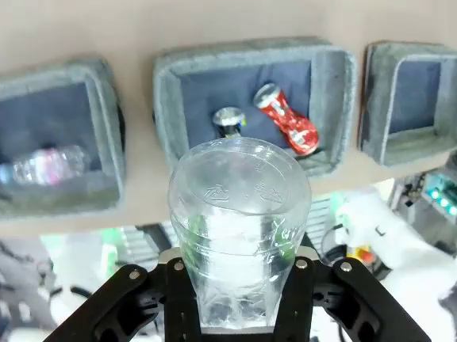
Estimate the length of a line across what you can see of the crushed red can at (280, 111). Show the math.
Actual size ≈ 13.5 cm
Edges: (260, 87), (314, 150)
Apparent size = √((314 − 260)² + (150 − 87)²) = 83 px
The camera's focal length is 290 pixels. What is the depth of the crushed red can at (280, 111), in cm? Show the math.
Distance from the camera = focal length × actual size ÷ apparent size = 290 × 13.5 ÷ 83 = 47.2 cm
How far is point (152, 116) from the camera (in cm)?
43.5
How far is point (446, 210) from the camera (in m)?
1.78
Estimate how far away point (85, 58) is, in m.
0.36
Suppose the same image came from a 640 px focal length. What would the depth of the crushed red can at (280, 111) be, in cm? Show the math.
Distance from the camera = focal length × actual size ÷ apparent size = 640 × 13.5 ÷ 83 = 104.1 cm
